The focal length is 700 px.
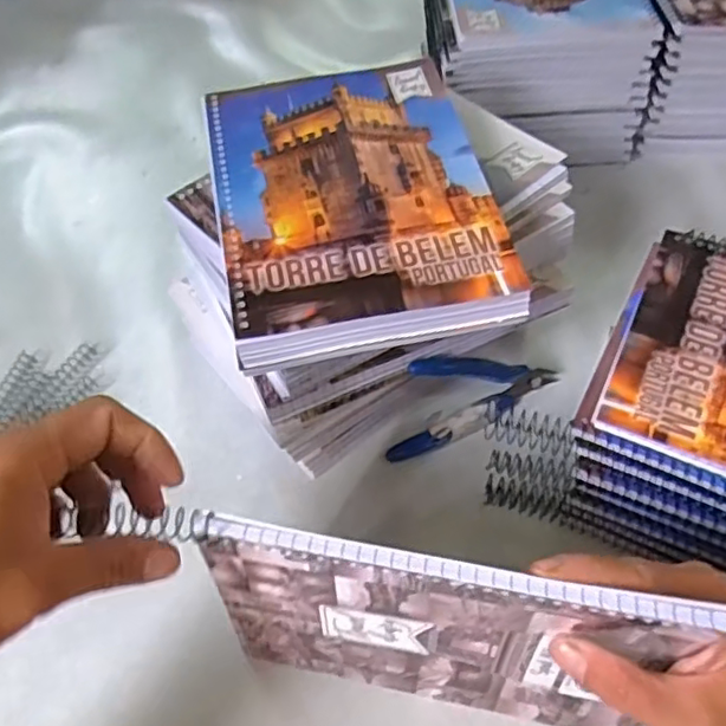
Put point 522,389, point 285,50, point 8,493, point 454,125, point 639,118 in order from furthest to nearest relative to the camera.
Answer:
point 285,50 → point 639,118 → point 522,389 → point 454,125 → point 8,493

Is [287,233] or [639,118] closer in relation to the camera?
[287,233]

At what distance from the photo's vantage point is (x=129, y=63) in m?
0.70

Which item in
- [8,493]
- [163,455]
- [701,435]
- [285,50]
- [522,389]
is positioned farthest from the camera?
[285,50]

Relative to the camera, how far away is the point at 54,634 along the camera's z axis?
391mm

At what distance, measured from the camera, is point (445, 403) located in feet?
1.49

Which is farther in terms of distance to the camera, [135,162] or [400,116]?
[135,162]

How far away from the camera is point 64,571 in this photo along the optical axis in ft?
0.78

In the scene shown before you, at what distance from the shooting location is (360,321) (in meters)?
0.34

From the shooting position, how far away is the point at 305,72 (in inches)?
26.99

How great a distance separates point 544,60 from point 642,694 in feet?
1.42

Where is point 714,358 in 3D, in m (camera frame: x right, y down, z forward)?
(0.186, -0.002, 0.370)

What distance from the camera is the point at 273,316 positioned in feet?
1.10

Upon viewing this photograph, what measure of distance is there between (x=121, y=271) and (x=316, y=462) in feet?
0.77

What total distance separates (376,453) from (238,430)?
0.10 metres

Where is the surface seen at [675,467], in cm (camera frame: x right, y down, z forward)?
(15.3, 5.1, 34.2)

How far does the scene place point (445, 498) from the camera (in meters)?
0.43

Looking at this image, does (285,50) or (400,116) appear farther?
(285,50)

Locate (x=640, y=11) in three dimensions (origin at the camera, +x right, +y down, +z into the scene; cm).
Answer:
(20.2, -25.6, 50.9)

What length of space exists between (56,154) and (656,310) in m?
0.52

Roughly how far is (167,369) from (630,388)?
1.006 ft

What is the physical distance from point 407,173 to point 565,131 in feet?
0.78

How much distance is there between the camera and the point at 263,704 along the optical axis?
0.36 m
